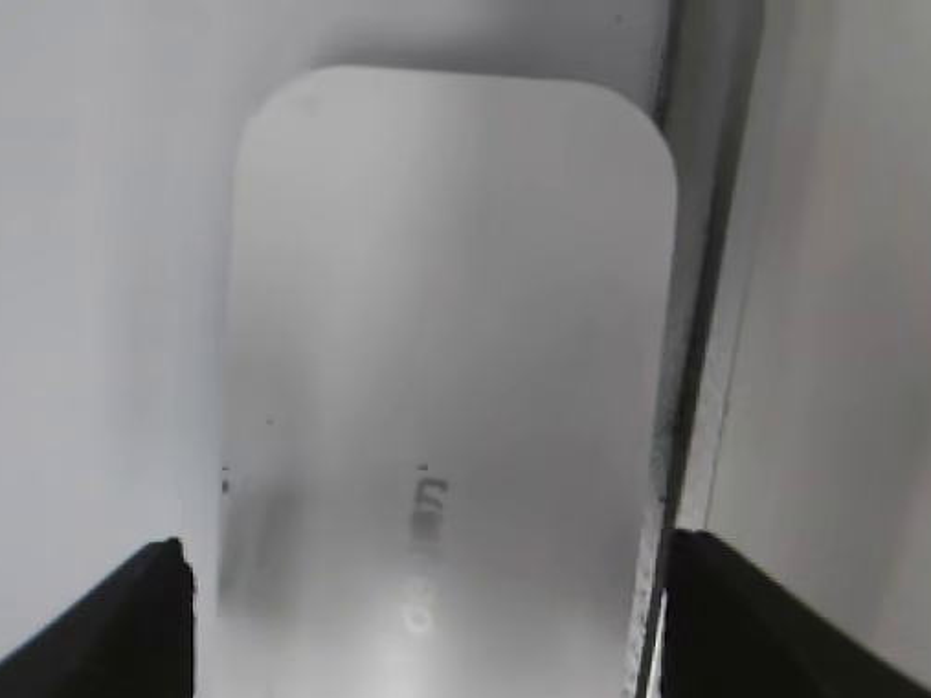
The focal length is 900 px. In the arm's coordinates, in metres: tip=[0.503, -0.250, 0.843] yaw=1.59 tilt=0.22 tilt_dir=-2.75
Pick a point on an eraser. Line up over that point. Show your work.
Eraser: at (447, 461)
Spot straight below the gripper: (429, 552)
Error right in the picture ≈ 0.003 m
Error up in the picture ≈ 0.014 m
Picture right, in the arm's axes = (cos(yaw), sin(yaw)) = (cos(1.59), sin(1.59)) = (-0.019, 1.000)
Picture up, in the arm's axes = (-sin(yaw), cos(yaw)) = (-1.000, -0.019)
Move = error right * picture right + error up * picture up = 0.003 * (-0.019, 1.000) + 0.014 * (-1.000, -0.019) = (-0.014, 0.003) m
Target = tip + move = (0.503, -0.250) + (-0.014, 0.003) = (0.489, -0.247) m
Length of the move = sqrt((-0.014)^2 + 0.003^2) = 0.014 m
Lined up before moving (within 0.02 m)? 0.014 < 0.02, so yes
